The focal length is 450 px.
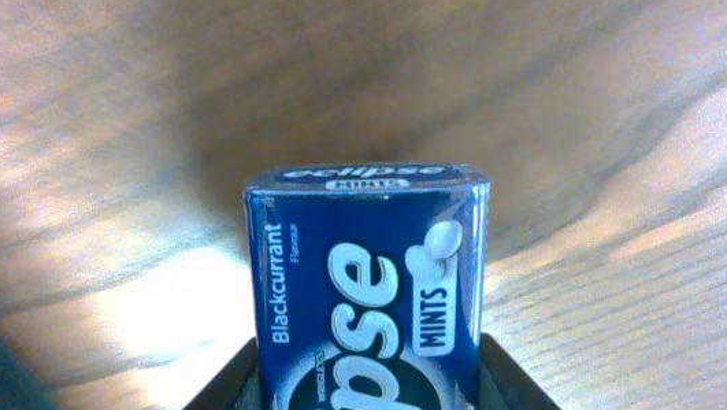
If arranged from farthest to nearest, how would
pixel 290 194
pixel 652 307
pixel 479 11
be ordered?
pixel 652 307, pixel 479 11, pixel 290 194

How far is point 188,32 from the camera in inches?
3.71

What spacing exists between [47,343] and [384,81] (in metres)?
0.111

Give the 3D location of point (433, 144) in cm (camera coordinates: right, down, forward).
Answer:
(1.6, -1.4, 10.5)

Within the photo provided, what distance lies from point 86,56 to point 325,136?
5.4cm

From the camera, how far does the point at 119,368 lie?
0.120m

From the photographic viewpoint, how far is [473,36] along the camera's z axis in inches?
3.84

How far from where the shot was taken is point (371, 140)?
4.08 inches

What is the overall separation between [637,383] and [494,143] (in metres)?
0.088

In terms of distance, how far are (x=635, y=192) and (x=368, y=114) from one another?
0.070m

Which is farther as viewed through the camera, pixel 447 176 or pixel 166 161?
pixel 166 161

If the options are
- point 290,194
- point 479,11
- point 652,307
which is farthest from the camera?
point 652,307

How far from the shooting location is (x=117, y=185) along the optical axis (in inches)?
4.10

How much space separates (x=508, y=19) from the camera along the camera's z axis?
97 mm

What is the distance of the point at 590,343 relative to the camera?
0.410 ft

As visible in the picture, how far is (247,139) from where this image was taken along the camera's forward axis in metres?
0.102

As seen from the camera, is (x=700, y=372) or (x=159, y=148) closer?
(x=159, y=148)

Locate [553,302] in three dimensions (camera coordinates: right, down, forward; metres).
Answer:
(0.052, 0.026, 0.120)

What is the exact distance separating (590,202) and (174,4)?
0.350 ft

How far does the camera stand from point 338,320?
7.5 centimetres

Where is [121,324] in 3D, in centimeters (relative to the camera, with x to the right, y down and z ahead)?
(-6.4, 3.1, 11.6)

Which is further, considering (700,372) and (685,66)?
(700,372)

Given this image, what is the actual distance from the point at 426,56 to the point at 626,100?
4.9cm
